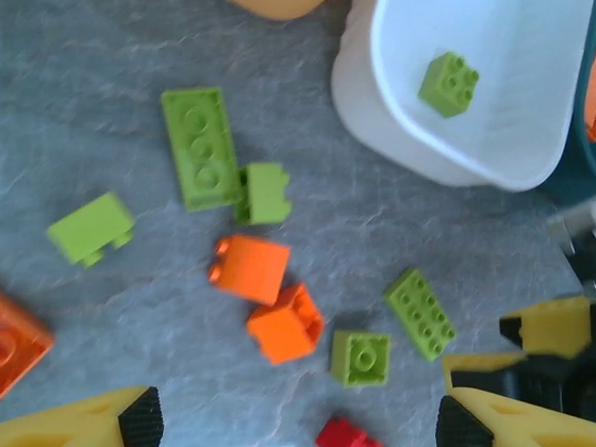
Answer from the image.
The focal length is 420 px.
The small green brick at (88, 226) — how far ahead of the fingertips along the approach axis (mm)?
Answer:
104
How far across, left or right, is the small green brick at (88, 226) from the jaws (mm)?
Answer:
95 to the left
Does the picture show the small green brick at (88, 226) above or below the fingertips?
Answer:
above
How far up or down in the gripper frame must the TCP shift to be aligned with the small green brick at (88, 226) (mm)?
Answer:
1 up
